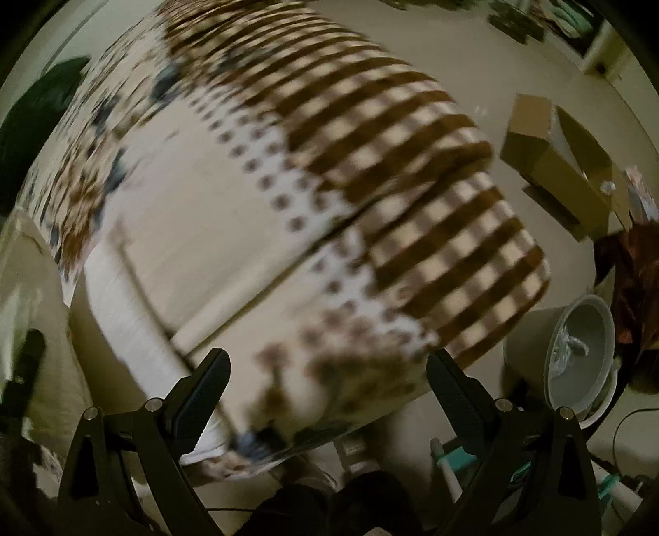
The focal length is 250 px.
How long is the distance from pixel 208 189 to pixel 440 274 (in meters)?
0.207

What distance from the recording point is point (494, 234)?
0.177m

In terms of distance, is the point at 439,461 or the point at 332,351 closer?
the point at 332,351

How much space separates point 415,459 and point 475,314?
2.388 feet

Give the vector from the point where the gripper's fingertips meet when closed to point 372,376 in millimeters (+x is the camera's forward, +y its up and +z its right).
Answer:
(55, -39, 33)

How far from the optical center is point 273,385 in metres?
0.192

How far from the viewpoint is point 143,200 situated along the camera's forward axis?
8.24 inches

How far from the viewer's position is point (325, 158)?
0.618 ft

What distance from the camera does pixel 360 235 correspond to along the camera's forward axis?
18.4 centimetres

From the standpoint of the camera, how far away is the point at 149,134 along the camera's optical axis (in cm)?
22.1

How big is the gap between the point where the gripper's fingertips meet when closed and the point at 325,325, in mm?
59

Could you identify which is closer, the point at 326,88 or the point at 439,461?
the point at 326,88

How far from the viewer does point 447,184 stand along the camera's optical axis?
182mm

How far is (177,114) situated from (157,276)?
19.6cm

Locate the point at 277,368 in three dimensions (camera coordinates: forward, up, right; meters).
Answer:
(0.192, -0.072, -0.041)

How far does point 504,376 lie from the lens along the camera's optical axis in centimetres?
60.3

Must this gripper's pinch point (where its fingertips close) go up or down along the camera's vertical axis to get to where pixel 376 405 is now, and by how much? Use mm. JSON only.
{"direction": "down", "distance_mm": 66}

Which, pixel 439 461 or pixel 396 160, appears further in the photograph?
pixel 439 461

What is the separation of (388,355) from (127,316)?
268mm

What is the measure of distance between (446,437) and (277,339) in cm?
74.5

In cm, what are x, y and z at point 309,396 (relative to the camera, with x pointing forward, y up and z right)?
(18.9, -9.4, -1.6)

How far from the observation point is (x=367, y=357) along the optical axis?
0.604 ft

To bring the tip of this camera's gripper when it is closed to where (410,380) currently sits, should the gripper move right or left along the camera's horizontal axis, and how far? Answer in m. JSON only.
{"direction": "right", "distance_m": 0.063}

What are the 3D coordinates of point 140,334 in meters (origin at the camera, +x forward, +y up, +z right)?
(0.209, -0.058, -0.199)

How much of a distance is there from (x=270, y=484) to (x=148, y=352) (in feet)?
2.653
